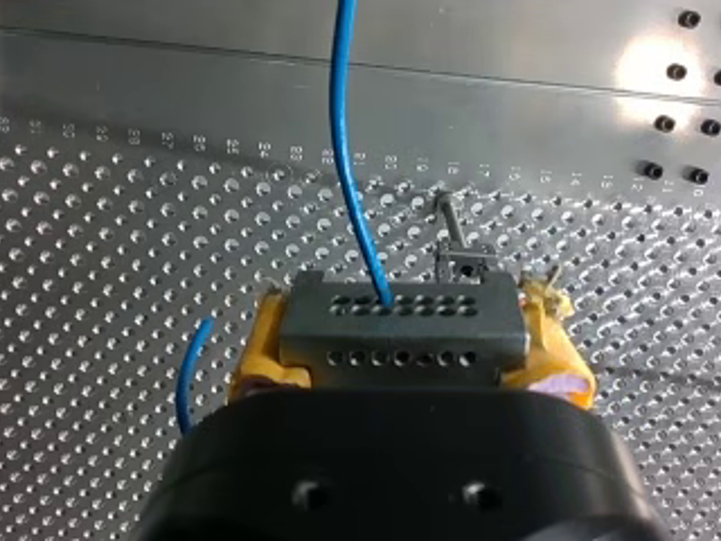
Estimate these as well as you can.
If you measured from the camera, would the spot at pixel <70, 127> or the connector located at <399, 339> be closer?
The connector located at <399, 339> is closer to the camera.

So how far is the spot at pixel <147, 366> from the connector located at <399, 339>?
Close to 41.4 cm.

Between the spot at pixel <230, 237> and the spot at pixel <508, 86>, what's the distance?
About 20.3 cm.

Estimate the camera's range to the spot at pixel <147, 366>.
Its depth is about 49.3 cm.

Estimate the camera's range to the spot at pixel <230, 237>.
Roughly 45.4 cm.

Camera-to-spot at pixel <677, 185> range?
It's 42.7 cm away.

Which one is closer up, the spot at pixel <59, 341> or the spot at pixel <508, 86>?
The spot at pixel <508, 86> sits closer.

